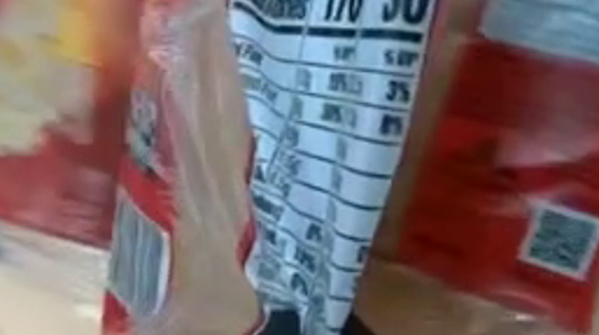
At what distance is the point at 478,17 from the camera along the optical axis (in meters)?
0.173

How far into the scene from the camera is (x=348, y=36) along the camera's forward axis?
0.096 meters

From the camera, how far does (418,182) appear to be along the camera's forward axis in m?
0.178

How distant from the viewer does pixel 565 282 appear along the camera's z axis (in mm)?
164

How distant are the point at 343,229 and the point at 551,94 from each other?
0.298 feet

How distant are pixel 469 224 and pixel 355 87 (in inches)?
3.47

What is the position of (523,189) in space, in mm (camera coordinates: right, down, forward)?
(48, 5, 168)

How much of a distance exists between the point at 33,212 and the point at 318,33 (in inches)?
5.66

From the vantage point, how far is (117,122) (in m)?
0.202

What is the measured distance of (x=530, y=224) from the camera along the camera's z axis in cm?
16.7

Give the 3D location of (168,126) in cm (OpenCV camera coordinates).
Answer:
(-2.8, -0.8, 15.8)

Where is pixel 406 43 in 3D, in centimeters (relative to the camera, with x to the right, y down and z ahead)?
(1.1, -1.3, 8.5)

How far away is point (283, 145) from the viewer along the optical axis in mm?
111

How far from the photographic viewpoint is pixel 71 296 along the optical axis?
221mm

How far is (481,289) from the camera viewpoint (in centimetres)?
17.1
